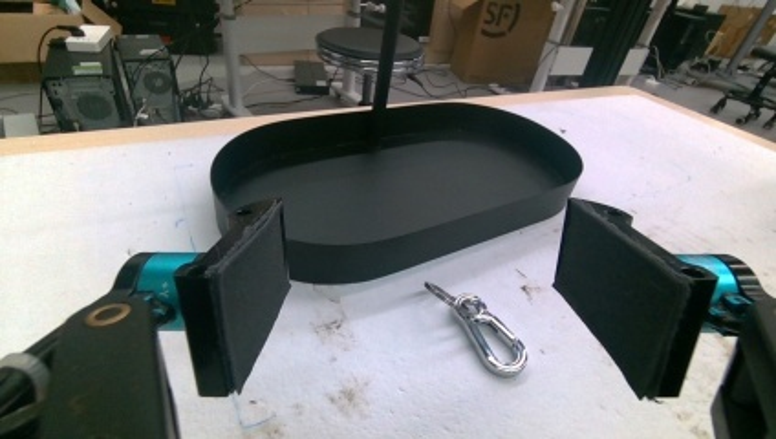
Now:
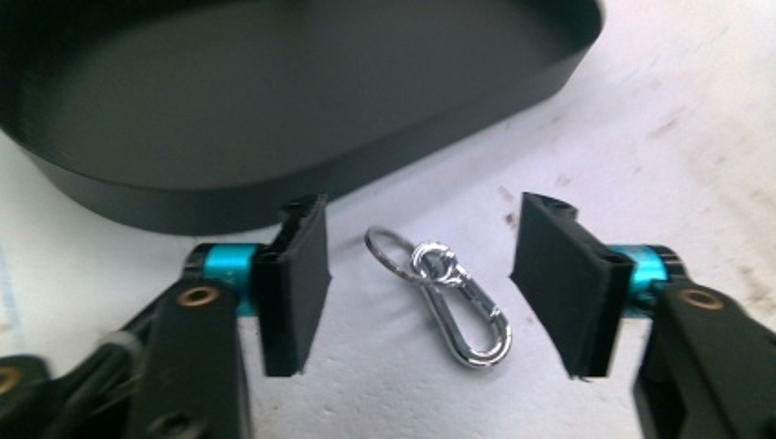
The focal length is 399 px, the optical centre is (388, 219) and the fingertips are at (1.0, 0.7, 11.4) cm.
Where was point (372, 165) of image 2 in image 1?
[425, 249]
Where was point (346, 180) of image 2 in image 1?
[408, 256]
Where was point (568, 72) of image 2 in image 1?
[559, 197]
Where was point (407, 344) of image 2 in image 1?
[453, 357]
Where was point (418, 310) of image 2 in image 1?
[460, 337]
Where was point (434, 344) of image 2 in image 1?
[472, 359]
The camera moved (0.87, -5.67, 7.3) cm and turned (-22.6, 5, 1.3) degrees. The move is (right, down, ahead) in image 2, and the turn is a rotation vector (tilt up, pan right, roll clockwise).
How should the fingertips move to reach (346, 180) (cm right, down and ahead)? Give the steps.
In image 1: (408, 256)
Lens distortion: small
With the camera's turn undone = (408, 256) rotated by (22.6, -5, -1.3) degrees = (372, 95)
Shift in y = 95 - 180 = -85 px
Pixels from centre = 95 - 219 = -124 px
Depth = (focal length * move down - pixels from centre * move ahead) / shift = (399 * (-5.67) - (-124) * 7.3) / (-85) = (-2262.33 - (-905.2)) / (-85) = -1357.13 / (-85) = 16.0 cm
Right of the camera = (x - centre x) * depth / focal length = (346 - 388) * 16.0 / 399 = -1.7 cm
Down from the camera = (y - centre y) * depth / focal length = (180 - 219) * 16.0 / 399 = -1.6 cm
From the fingertips = (right, down, depth) - fingertips = (-1.7, -1.6, 16.0) - (1.0, 0.7, 11.4) = (-2.7, -2.3, 4.6) cm
Between the fingers? no
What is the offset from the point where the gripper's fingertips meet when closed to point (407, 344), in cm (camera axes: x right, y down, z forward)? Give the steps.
In image 1: (453, 357)
Lens distortion: small
With the camera's turn undone = (453, 357) rotated by (22.6, -5, -1.3) degrees = (416, 193)
Shift in y = 193 - 344 = -151 px
Pixels from centre = 193 - 219 = -26 px
Depth = (focal length * move down - pixels from centre * move ahead) / shift = (399 * (-5.67) - (-26) * 7.3) / (-151) = (-2262.33 - (-189.8)) / (-151) = -2072.53 / (-151) = 13.7 cm
Right of the camera = (x - centre x) * depth / focal length = (407 - 388) * 13.7 / 399 = 0.7 cm
Down from the camera = (y - centre y) * depth / focal length = (344 - 219) * 13.7 / 399 = 4.3 cm
From the fingertips = (right, down, depth) - fingertips = (0.7, 4.3, 13.7) - (1.0, 0.7, 11.4) = (-0.3, 3.6, 2.3) cm
Between the fingers? no
